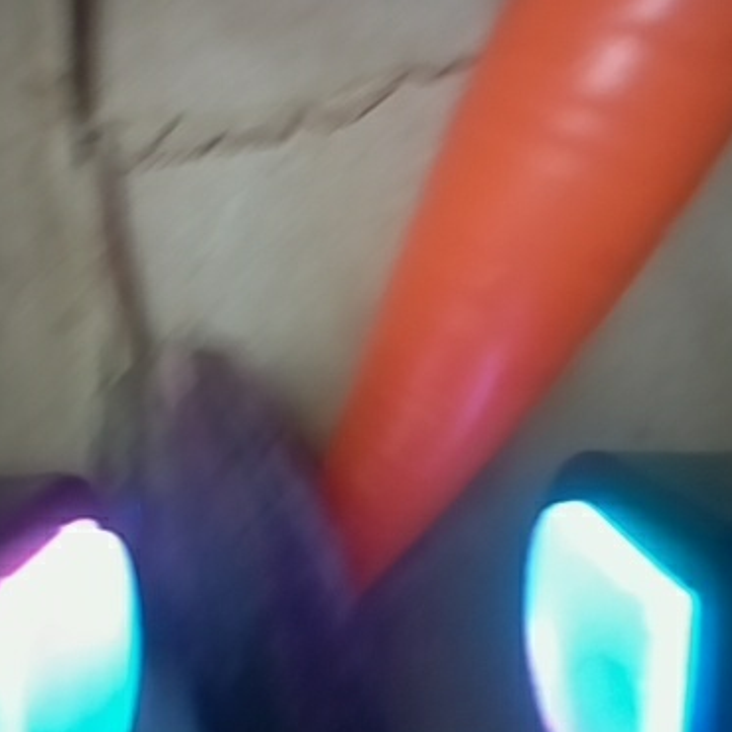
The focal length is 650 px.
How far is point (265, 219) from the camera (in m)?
0.09
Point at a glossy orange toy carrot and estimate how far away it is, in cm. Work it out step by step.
Location: (577, 180)
Edges: (443, 143), (636, 273)
Apparent size = √((636 - 443)² + (273 - 143)²) = 233 px
Actual size ≈ 2.5 cm
Depth = focal length × actual size / apparent size = 650 × 2.5 / 233 = 7.0 cm
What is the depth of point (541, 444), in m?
0.09
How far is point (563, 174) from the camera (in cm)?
6.5
